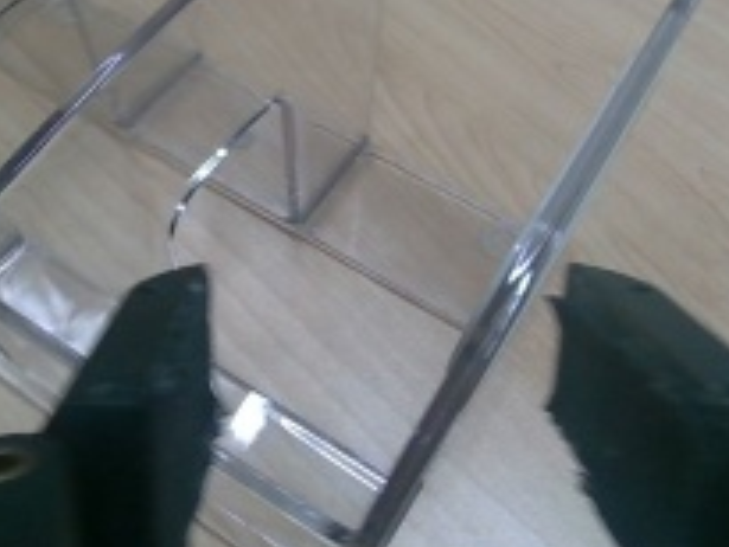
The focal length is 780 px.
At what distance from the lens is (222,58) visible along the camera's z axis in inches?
12.10

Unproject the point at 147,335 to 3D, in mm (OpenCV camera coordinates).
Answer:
(-23, 7, 82)

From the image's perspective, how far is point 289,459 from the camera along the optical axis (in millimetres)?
230

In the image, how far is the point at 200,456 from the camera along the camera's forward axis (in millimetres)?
87

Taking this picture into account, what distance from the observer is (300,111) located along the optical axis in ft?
0.97

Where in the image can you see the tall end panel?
(581,190)

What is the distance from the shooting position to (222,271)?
10.22 inches

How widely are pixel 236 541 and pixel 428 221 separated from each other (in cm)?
12.5

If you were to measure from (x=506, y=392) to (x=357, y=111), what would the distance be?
122 mm

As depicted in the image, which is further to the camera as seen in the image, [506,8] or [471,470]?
[506,8]

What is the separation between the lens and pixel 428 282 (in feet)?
0.86

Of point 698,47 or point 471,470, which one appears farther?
point 698,47

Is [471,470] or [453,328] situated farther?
[453,328]

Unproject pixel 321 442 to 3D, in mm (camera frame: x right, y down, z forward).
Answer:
(-13, 51, 233)

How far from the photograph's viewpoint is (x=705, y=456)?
0.237 feet

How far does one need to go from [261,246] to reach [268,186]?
2.6 cm

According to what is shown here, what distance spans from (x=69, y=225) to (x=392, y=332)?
118 mm

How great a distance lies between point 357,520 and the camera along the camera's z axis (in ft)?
0.73
